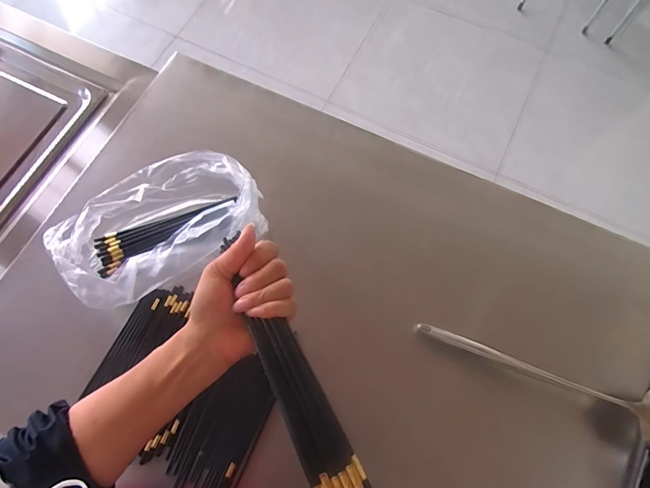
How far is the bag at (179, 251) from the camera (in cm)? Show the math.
Endpoints: (62, 280), (250, 175)
Physical span: about 36.2 cm
Span in pixels = sqrt((250 - 62)^2 + (280 - 175)^2) = 215 px
Focal length: about 410 px
Depth = focal length * physical span / span in pixels = 410 * 36.2 / 215 = 69.0 cm
